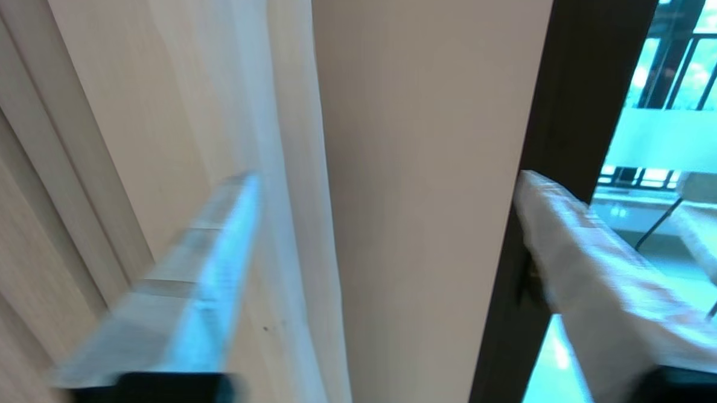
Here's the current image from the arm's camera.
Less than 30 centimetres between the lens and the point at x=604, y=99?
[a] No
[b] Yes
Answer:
a
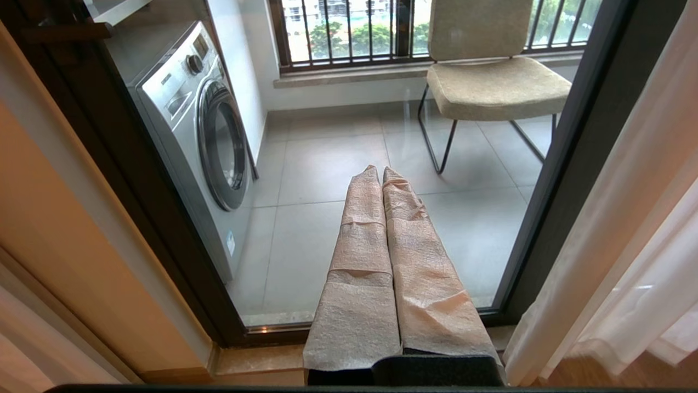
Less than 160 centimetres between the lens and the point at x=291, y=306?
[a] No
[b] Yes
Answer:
b
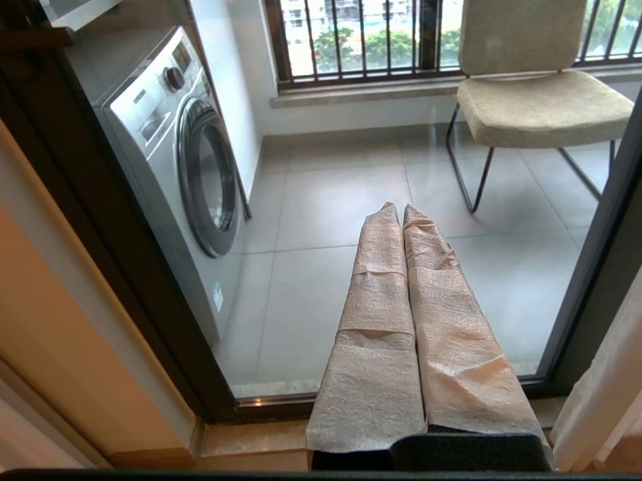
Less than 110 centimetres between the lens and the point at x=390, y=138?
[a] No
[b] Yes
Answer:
a
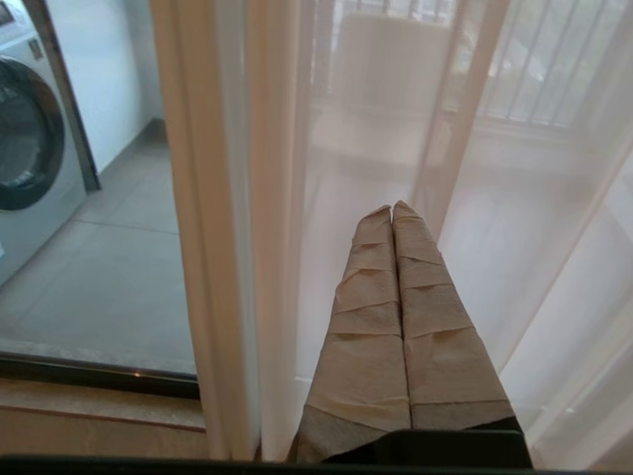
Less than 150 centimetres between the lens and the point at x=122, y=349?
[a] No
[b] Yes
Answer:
b
